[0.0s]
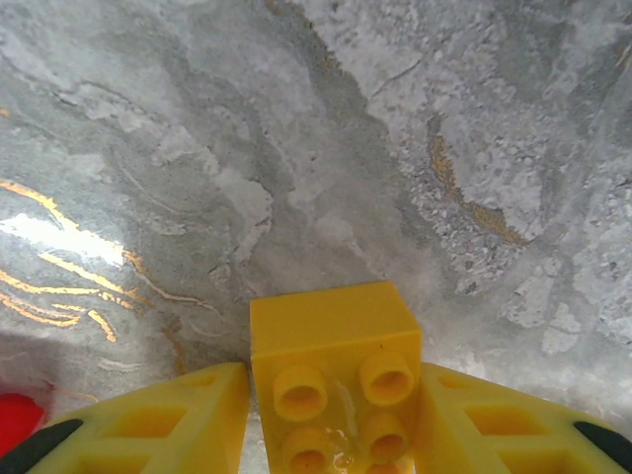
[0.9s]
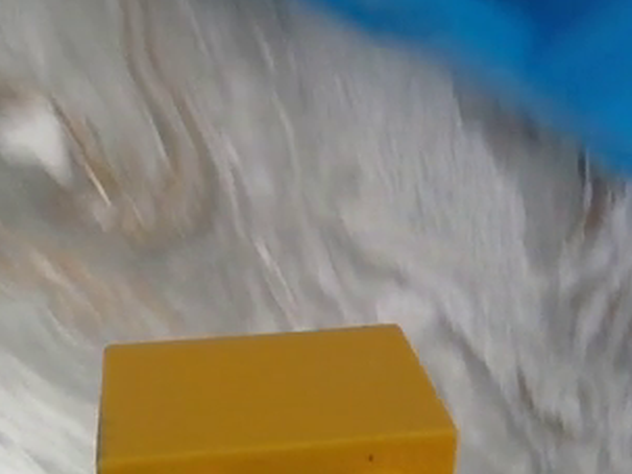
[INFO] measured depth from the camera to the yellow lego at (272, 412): 7.4cm.
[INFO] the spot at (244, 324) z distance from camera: 25.8cm.
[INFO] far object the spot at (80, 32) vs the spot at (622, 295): The spot at (622, 295).
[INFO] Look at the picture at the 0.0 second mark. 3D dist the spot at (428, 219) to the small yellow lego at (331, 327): 3.1cm.
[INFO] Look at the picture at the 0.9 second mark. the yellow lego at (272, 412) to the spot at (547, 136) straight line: 24.2cm.
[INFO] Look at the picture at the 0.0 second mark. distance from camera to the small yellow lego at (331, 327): 7.4cm.
